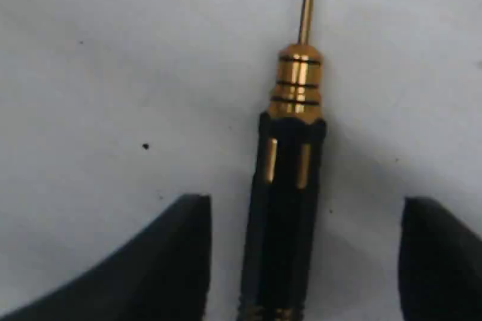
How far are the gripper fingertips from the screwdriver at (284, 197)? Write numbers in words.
Two centimetres

